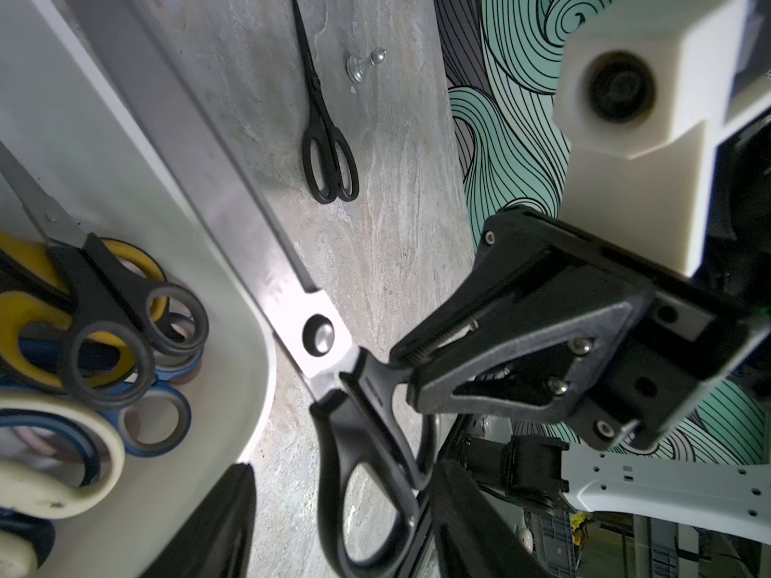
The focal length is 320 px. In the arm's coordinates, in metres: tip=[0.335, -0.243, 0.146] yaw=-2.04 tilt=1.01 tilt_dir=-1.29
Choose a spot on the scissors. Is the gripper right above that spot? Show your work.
Scissors: at (322, 133)
Going straight down, the gripper lands at: (169, 416)
Offset right in the picture: about 0.120 m
Offset up in the picture: about 0.217 m
Picture right, in the arm's axes = (cos(yaw), sin(yaw)) = (cos(-2.04), sin(-2.04)) = (-0.452, -0.892)
Picture up, in the arm's axes = (-sin(yaw), cos(yaw)) = (0.892, -0.452)
Move = offset right * picture right + offset up * picture up = 0.120 * (-0.452, -0.892) + 0.217 * (0.892, -0.452) = (0.139, -0.205) m
Target = tip + move = (0.335, -0.243) + (0.139, -0.205) = (0.474, -0.448) m
Length of the move = sqrt(0.139^2 + (-0.205)^2) = 0.248 m
Lined up (within 0.02 m)? 0.248 >= 0.02, so no
